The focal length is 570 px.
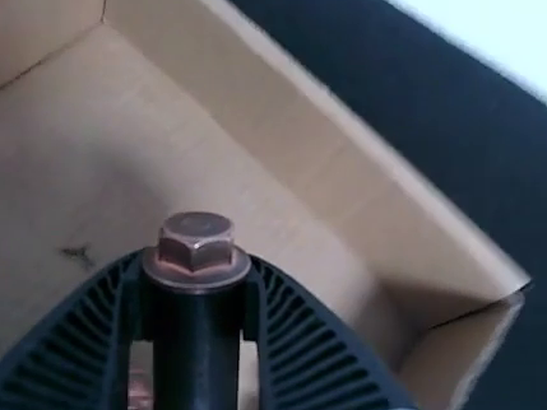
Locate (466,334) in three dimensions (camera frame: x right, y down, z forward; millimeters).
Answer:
(55, 37, 171)

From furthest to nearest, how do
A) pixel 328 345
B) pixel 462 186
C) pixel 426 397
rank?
pixel 462 186
pixel 426 397
pixel 328 345

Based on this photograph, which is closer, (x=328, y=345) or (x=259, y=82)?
(x=328, y=345)

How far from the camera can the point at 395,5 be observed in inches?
10.35

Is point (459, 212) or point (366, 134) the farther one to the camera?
point (459, 212)

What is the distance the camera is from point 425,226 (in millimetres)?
174

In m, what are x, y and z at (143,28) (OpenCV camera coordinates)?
(-0.046, -0.062, 0.198)

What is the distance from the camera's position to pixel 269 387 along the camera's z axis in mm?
91

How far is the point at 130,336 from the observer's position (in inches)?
4.50

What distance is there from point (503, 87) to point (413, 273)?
4.71 inches

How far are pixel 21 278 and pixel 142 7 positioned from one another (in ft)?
0.32

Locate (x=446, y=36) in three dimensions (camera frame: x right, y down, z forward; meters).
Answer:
(0.079, -0.077, 0.264)

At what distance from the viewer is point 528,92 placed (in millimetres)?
265

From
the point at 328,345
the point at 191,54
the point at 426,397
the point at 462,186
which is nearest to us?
the point at 328,345

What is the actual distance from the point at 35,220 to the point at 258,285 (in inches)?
3.54

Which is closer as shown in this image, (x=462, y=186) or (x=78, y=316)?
(x=78, y=316)

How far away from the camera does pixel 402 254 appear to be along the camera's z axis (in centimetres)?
18.7

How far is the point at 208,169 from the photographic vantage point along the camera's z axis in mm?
197

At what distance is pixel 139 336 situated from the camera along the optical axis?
12.1cm

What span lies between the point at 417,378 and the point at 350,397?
92 mm

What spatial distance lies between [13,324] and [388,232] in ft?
0.38

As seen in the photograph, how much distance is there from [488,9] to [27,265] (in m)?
0.21

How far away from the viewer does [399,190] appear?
6.76 inches
